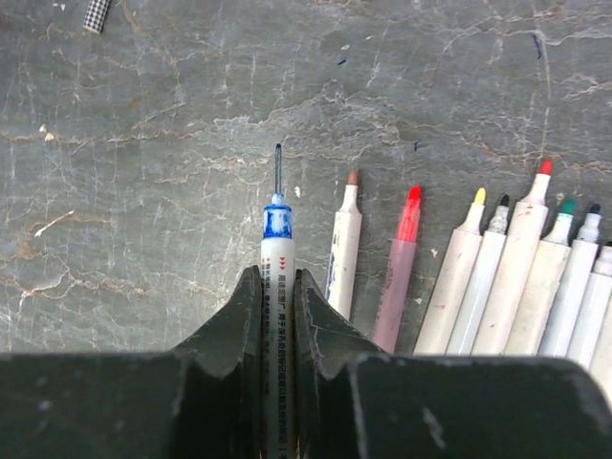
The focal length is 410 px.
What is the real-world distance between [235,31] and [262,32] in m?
0.015

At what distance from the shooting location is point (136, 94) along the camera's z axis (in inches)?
9.12

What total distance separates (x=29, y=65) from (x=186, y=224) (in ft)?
0.485

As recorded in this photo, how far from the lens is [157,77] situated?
0.229 meters

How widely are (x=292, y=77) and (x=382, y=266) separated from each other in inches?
4.15

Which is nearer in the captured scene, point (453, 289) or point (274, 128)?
point (453, 289)

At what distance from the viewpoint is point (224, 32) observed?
21.9 cm

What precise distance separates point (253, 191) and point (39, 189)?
0.466ft

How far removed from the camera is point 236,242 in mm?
220

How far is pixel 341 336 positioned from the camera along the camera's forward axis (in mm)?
88

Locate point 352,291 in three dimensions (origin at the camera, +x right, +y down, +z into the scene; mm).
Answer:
(23, 30, 204)

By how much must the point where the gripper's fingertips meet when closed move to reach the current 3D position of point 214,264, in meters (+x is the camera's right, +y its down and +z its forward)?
(-0.041, 0.002, 0.074)

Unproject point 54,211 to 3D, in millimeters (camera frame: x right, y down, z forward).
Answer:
(-155, -11, 246)

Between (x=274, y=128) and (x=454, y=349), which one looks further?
(x=274, y=128)

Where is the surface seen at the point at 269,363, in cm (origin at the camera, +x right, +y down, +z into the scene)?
(-1.0, 3.7, 11.3)

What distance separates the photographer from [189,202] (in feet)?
0.740

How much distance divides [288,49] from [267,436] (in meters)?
0.181

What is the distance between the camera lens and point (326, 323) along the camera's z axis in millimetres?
94

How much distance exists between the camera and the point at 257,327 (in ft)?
0.314

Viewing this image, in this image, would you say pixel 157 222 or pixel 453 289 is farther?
pixel 157 222

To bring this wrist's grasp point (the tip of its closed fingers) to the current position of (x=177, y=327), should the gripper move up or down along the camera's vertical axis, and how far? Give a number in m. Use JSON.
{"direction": "down", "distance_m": 0.038}

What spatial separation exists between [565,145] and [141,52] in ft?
0.728

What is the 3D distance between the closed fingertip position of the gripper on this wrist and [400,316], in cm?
7.6

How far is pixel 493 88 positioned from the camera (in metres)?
0.191

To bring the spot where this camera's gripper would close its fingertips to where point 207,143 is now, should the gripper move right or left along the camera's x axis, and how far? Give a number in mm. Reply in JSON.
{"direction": "left", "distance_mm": 45}
